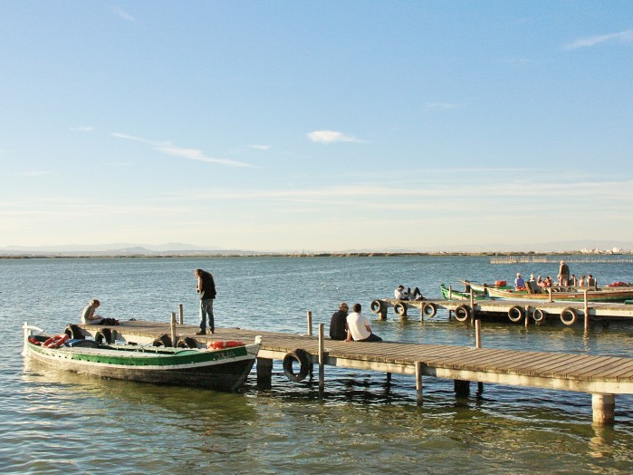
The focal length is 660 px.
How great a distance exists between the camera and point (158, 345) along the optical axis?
69.1ft

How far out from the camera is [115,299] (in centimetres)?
6108

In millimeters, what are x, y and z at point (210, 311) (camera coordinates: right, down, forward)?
(-3586, 2505, 22293)

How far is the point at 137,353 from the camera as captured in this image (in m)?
19.1

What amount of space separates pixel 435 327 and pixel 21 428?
23.7m

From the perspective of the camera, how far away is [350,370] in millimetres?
21226

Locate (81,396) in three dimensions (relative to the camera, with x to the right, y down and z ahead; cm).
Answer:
(-632, 429, 1762)

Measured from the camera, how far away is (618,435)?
44.2 ft

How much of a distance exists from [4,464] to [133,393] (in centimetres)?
596

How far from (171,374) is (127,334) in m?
6.37

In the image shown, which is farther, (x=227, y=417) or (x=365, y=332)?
(x=365, y=332)

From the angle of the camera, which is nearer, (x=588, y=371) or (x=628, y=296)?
(x=588, y=371)

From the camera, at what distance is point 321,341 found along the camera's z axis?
17.6 metres

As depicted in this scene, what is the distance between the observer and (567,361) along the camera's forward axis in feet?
50.5

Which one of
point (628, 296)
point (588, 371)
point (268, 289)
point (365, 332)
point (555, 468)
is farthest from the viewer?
point (268, 289)

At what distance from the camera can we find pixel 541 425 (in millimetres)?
14350

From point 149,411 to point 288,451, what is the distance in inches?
192

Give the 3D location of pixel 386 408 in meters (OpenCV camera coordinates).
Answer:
(1.71, 4.19, 16.22)

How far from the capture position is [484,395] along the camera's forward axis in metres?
17.3

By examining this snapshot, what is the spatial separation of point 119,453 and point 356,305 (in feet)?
28.1

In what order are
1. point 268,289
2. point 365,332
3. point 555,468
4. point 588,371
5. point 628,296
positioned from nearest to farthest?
point 555,468 < point 588,371 < point 365,332 < point 628,296 < point 268,289

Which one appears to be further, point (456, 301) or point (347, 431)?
point (456, 301)

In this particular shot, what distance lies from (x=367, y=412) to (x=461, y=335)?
15730 mm
